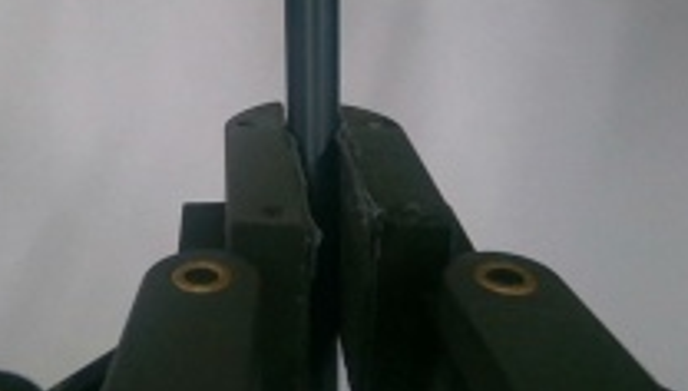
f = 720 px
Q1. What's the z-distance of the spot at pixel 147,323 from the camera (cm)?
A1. Seen from the camera, the spot at pixel 147,323 lies at a depth of 6.6 centimeters.

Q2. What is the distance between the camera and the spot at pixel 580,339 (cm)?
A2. From where the picture was taken, the spot at pixel 580,339 is about 6.9 centimeters away.

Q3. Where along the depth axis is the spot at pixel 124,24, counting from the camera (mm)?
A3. The spot at pixel 124,24 sits 192 millimeters from the camera.

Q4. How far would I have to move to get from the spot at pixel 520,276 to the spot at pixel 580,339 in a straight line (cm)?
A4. The actual distance between the spot at pixel 520,276 and the spot at pixel 580,339 is close to 1.1 centimeters.

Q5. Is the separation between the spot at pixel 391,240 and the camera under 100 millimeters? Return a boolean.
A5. true

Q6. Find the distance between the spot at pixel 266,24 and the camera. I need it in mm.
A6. Relative to the camera, the spot at pixel 266,24 sits at a depth of 199 millimeters.

